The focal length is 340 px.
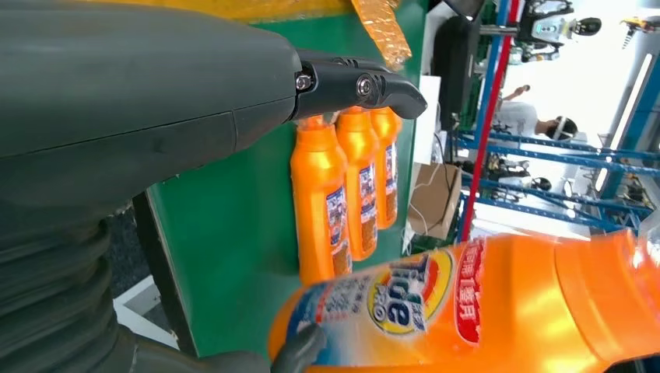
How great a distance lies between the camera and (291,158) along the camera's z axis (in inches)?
17.93

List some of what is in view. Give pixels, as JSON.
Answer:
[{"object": "held bottle", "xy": [466, 310]}]
